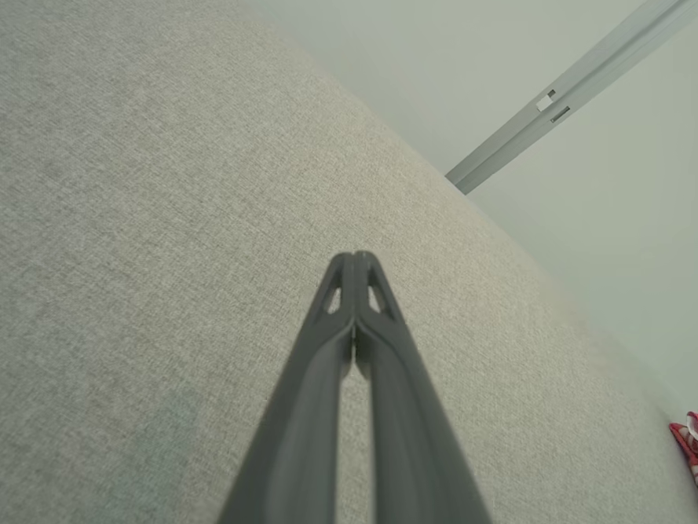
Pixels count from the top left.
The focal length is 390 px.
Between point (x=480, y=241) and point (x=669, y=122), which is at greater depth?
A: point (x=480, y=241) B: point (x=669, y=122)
B
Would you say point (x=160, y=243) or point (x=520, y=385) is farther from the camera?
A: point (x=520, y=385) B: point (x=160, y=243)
A
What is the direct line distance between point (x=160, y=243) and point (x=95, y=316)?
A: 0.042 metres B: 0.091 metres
A
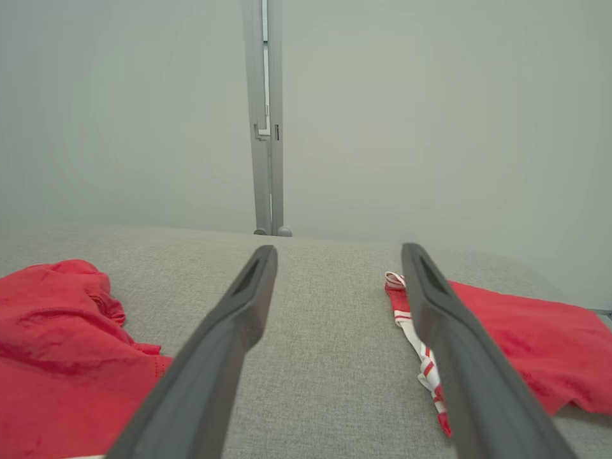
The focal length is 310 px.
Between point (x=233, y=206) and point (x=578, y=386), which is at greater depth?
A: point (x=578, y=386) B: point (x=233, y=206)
B
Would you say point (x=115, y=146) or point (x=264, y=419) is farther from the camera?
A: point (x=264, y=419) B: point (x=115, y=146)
B
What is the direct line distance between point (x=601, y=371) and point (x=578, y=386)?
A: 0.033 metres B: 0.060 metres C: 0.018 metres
A
